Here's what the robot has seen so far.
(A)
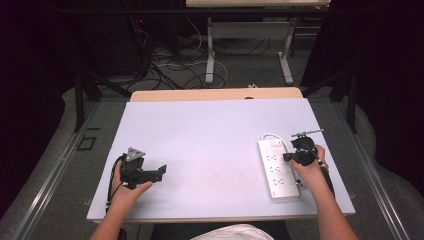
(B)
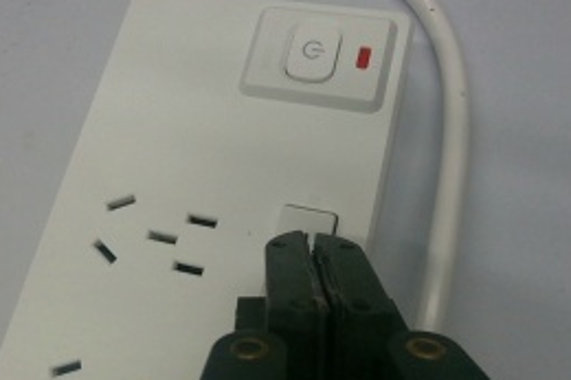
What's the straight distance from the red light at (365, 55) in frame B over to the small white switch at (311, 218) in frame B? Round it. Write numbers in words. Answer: Five centimetres.
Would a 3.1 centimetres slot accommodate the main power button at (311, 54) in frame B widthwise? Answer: Yep.
